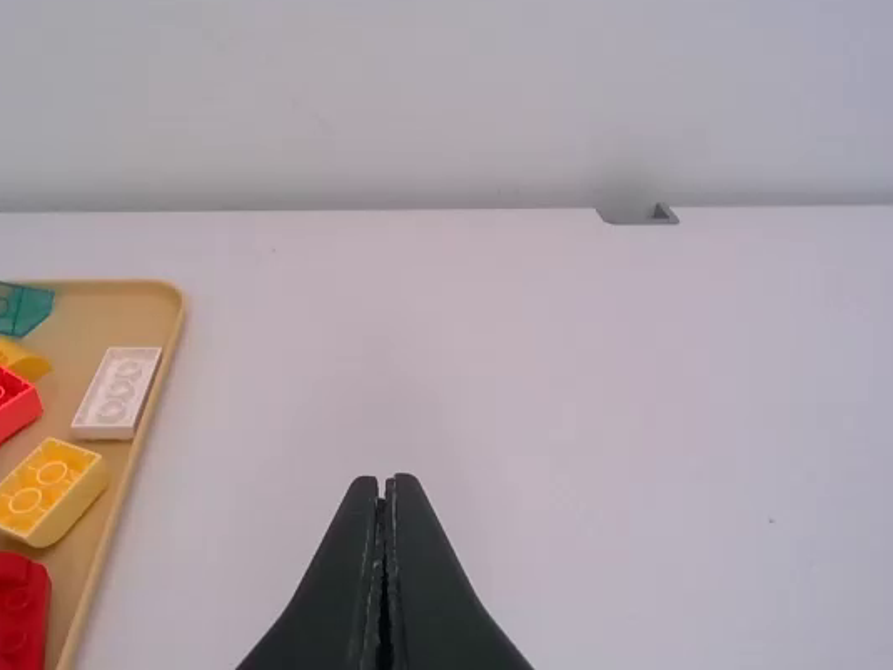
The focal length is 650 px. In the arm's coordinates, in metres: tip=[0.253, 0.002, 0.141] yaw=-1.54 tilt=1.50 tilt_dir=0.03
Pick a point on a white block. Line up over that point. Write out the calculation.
White block: pixel (112, 406)
Spot straight below the gripper: below the image
Gap right in the image ≈ -0.144 m
Gap up in the image ≈ 0.204 m
Image right, in the arm's axes = (cos(yaw), sin(yaw)) = (cos(-1.54), sin(-1.54)) = (0.031, -1.000)
Image up, in the arm's axes = (-sin(yaw), cos(yaw)) = (1.000, 0.031)
Move = gap right × image right + gap up × image up = -0.144 × (0.031, -1.000) + 0.204 × (1.000, 0.031) = (0.200, 0.150) m
New position = tip + move = (0.253, 0.002) + (0.200, 0.150) = (0.453, 0.152) m
Distance to move = √(0.200² + 0.150²) = 0.250 m
Lined up before the move (within 0.02 m)? 0.250 ≥ 0.02, so no
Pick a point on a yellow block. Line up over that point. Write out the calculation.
Yellow block: pixel (59, 478)
Spot straight below the gripper: below the image
Gap right in the image ≈ -0.145 m
Gap up in the image ≈ 0.144 m
Image right, in the arm's axes = (cos(yaw), sin(yaw)) = (cos(-1.54), sin(-1.54)) = (0.031, -1.000)
Image up, in the arm's axes = (-sin(yaw), cos(yaw)) = (1.000, 0.031)
Move = gap right × image right + gap up × image up = -0.145 × (0.031, -1.000) + 0.144 × (1.000, 0.031) = (0.140, 0.149) m
New position = tip + move = (0.253, 0.002) + (0.140, 0.149) = (0.393, 0.151) m
Distance to move = √(0.140² + 0.149²) = 0.204 m
Lined up before the move (within 0.02 m)? 0.204 ≥ 0.02, so no
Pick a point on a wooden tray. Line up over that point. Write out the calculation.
Wooden tray: pixel (100, 314)
Spot straight below the gripper: below the image
Gap right in the image ≈ -0.184 m
Gap up in the image ≈ 0.296 m
Image right, in the arm's axes = (cos(yaw), sin(yaw)) = (cos(-1.54), sin(-1.54)) = (0.031, -1.000)
Image up, in the arm's axes = (-sin(yaw), cos(yaw)) = (1.000, 0.031)
Move = gap right × image right + gap up × image up = -0.184 × (0.031, -1.000) + 0.296 × (1.000, 0.031) = (0.290, 0.193) m
New position = tip + move = (0.253, 0.002) + (0.290, 0.193) = (0.543, 0.195) m
Distance to move = √(0.290² + 0.193²) = 0.348 m
Lined up before the move (within 0.02 m)? 0.348 ≥ 0.02, so no
